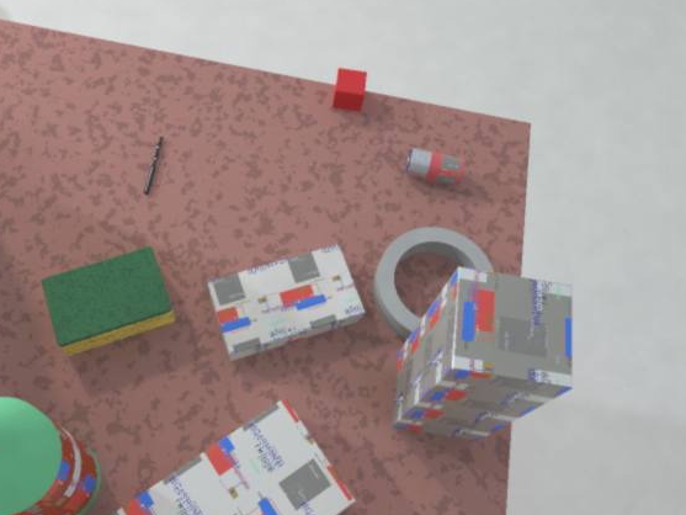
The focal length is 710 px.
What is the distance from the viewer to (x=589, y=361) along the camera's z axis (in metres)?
1.375

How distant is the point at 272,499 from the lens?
0.519m

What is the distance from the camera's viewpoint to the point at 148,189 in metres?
0.643

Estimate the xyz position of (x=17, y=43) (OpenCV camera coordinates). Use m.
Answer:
(-0.322, -0.212, 0.694)

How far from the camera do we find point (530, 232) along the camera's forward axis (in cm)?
147.2

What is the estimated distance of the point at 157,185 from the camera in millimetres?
651

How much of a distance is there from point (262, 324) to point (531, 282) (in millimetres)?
234

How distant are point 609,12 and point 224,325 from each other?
1.507 m

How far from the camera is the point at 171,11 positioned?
158.8 centimetres

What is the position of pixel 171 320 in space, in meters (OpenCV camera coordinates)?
(-0.145, 0.054, 0.596)

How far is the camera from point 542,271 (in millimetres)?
1440

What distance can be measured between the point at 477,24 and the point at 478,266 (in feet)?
3.926

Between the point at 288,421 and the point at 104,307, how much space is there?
175 mm

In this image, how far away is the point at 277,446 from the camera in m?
0.535

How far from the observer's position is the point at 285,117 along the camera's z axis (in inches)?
27.44

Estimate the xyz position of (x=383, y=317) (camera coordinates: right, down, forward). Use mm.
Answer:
(35, 52, 623)
